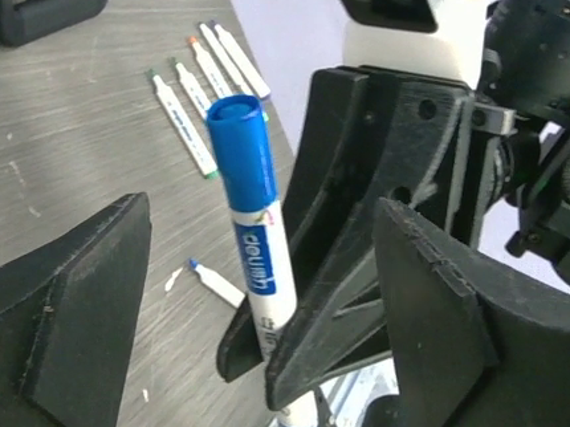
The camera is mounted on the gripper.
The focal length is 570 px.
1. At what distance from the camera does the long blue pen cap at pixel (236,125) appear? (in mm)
149 mm.
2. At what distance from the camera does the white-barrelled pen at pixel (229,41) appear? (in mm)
642 mm.
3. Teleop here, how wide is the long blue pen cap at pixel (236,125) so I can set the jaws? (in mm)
About 15 mm.
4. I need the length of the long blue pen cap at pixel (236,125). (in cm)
close to 3.3 cm
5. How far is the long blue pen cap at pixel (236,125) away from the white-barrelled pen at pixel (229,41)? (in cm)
About 50.6 cm apart.
